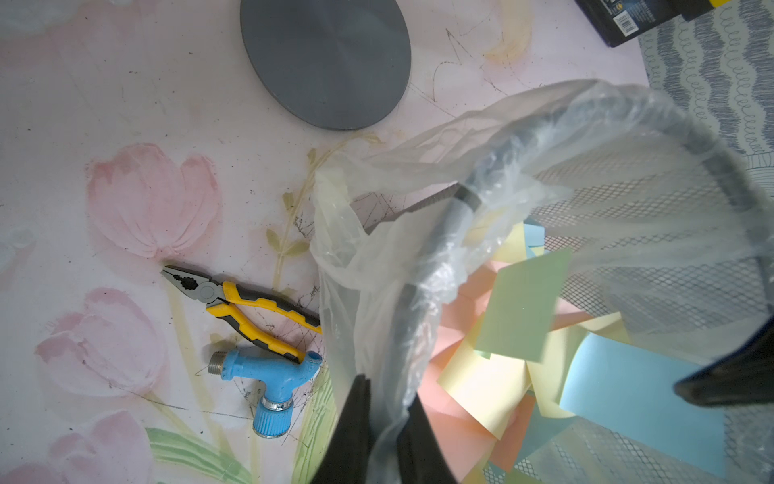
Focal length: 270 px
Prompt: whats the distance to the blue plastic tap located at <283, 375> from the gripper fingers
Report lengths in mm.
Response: Roughly 238 mm.

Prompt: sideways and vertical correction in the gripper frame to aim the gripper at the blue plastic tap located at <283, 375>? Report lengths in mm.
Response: Left: 105 mm, down: 166 mm.

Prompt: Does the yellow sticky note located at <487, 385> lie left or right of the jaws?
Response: Right.

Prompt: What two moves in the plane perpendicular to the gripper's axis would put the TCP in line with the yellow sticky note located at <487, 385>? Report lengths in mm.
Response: Right: 79 mm, down: 97 mm.

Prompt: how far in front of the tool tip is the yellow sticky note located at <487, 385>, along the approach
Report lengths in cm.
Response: Roughly 7.2 cm.

